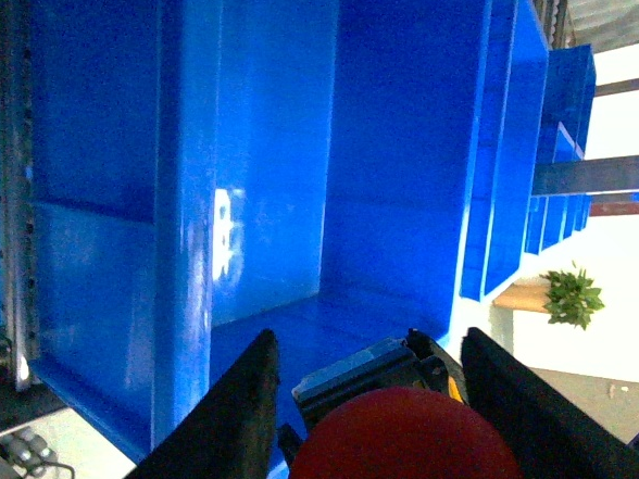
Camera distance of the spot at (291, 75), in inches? 17.2 inches.
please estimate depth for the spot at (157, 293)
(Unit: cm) 15.9 centimeters.
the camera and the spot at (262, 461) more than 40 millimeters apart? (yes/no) Yes.
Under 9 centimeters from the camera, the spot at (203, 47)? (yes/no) No.
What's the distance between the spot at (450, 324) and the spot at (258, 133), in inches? 10.3 inches.
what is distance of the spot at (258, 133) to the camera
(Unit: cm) 40.7 centimeters.
